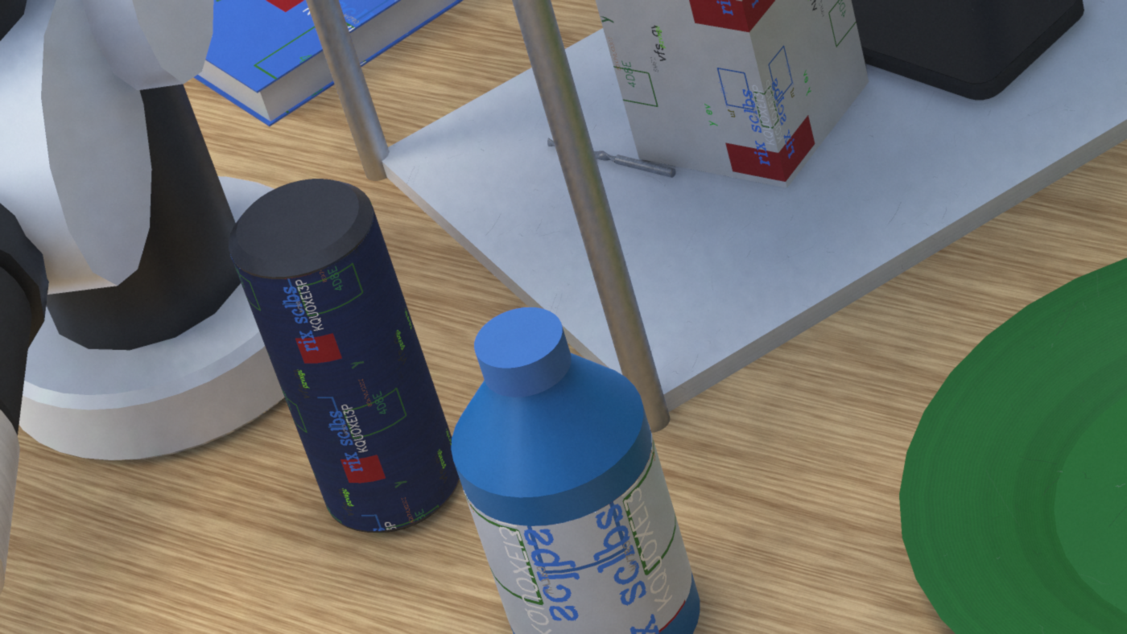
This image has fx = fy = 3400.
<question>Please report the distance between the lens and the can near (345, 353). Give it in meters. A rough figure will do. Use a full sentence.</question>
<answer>The can near (345, 353) lies at roughly 1.2 m from the camera.</answer>
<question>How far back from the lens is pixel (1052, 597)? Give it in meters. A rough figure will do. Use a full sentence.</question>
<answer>In camera coordinates, pixel (1052, 597) has a depth of 1.2 m.</answer>
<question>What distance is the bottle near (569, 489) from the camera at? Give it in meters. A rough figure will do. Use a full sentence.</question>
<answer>The distance between the lens and the bottle near (569, 489) is 1.1 m.</answer>
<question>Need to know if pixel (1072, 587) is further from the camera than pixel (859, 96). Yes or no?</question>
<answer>No</answer>
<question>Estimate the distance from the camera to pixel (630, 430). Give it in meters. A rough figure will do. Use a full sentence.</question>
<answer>From the look of it, pixel (630, 430) is 1.1 m from the camera.</answer>
